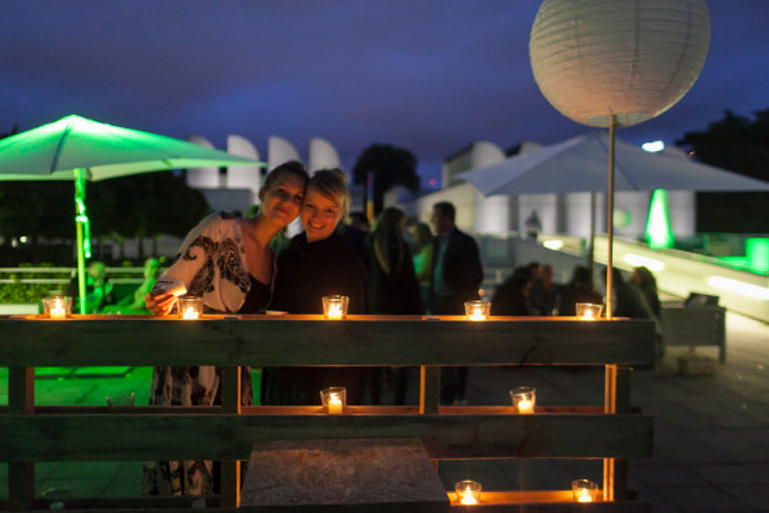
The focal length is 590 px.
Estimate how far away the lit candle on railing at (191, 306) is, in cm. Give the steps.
Edges: (177, 308), (202, 308)
Actual size ≈ 9.0 cm
Size in pixels = 202 − 177 = 25 px
Depth = focal length × actual size / size in pixels = 590 × 9.0 / 25 = 212.4 cm
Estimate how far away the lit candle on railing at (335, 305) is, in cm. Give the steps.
Edges: (322, 307), (348, 307)
Actual size ≈ 9.2 cm
Size in pixels = 348 − 322 = 26 px
Depth = focal length × actual size / size in pixels = 590 × 9.2 / 26 = 208.8 cm
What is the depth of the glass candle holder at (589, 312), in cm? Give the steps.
Edges: (575, 311), (602, 311)
Actual size ≈ 10.4 cm
Size in pixels = 602 − 575 = 27 px
Depth = focal length × actual size / size in pixels = 590 × 10.4 / 27 = 227.3 cm
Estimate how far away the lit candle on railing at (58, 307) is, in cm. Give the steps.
Edges: (42, 307), (72, 307)
Actual size ≈ 10.6 cm
Size in pixels = 72 − 42 = 30 px
Depth = focal length × actual size / size in pixels = 590 × 10.6 / 30 = 208.5 cm
